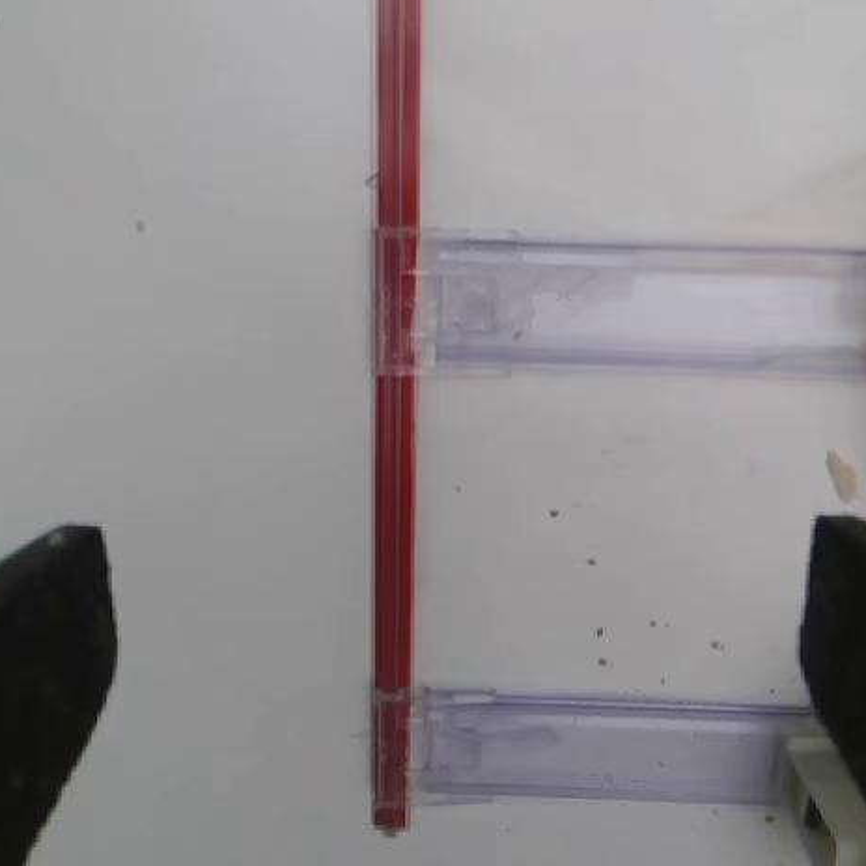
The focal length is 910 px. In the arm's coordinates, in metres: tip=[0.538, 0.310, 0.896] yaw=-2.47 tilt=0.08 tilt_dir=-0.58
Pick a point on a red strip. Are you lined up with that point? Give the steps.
Red strip: at (398, 400)
Where the gripper would land: (464, 339)
Gap right in the image ≈ -0.018 m
Gap up in the image ≈ -0.016 m
Image right, in the arm's axes = (cos(yaw), sin(yaw)) = (cos(-2.47), sin(-2.47)) = (-0.783, -0.622)
Image up, in the arm's axes = (-sin(yaw), cos(yaw)) = (0.622, -0.783)
Move = gap right × image right + gap up × image up = -0.018 × (-0.783, -0.622) + (-0.016) × (0.622, -0.783) = (0.004, 0.024) m
New position = tip + move = (0.538, 0.310) + (0.004, 0.024) = (0.542, 0.334) m
Length of the move = √(0.004² + 0.024²) = 0.024 m
Lined up (within 0.02 m)? 0.024 ≥ 0.02, so no
